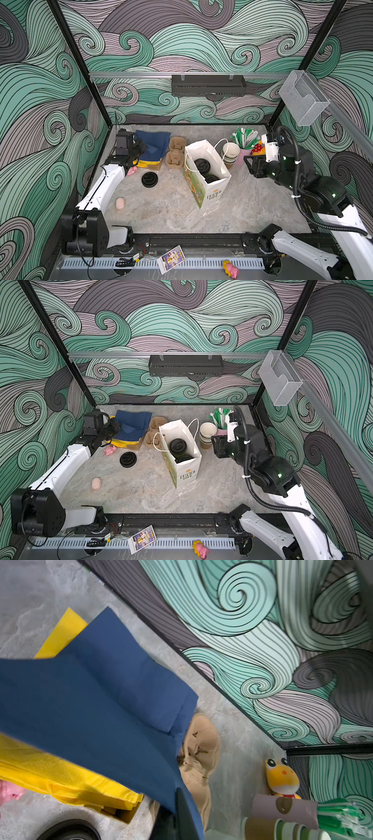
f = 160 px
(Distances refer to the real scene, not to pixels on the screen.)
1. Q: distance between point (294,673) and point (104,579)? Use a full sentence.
Point (294,673) and point (104,579) sit about 573 mm from each other.
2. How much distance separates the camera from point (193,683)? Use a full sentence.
The picture puts point (193,683) at a depth of 468 mm.
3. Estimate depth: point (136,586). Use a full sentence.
The picture puts point (136,586) at a depth of 375 mm.
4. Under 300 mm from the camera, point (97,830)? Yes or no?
Yes.
